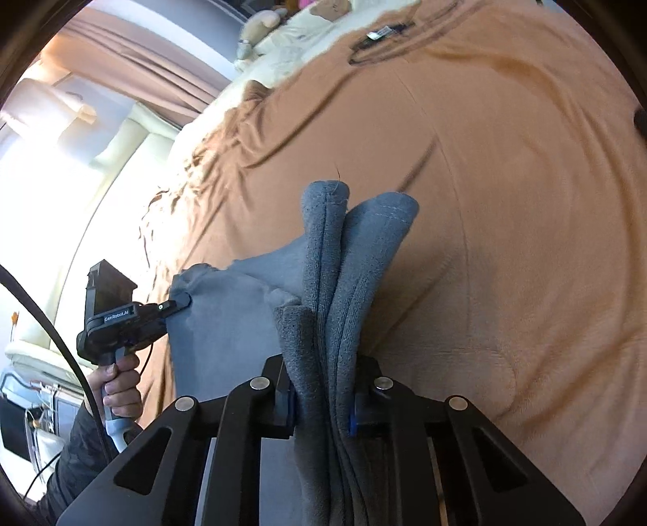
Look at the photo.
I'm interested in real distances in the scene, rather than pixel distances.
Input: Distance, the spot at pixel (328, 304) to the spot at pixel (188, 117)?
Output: 1782 mm.
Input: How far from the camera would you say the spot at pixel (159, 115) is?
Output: 1260 mm.
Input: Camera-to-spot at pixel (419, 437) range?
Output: 58 mm.
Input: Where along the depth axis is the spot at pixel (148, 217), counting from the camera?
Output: 867 mm.
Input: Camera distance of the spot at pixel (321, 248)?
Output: 111 mm.
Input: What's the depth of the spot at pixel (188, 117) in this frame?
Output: 1296 mm.
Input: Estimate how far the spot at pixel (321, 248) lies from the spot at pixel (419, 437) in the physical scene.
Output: 83 mm.
